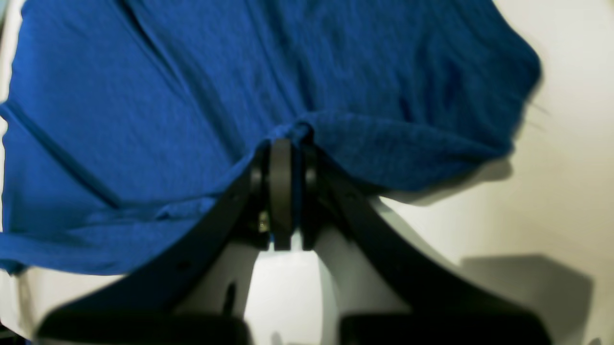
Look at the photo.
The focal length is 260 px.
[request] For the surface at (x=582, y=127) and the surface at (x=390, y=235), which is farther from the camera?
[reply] The surface at (x=582, y=127)
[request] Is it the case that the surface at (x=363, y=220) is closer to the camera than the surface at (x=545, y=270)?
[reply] Yep
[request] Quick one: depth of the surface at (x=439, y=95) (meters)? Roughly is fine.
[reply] Approx. 0.13 m
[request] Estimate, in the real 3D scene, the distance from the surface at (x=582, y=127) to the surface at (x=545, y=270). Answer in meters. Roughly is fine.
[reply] Approx. 0.07 m
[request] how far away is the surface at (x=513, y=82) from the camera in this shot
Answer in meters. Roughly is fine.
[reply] Approx. 0.12 m
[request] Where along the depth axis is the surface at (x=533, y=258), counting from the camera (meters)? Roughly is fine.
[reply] Approx. 0.12 m
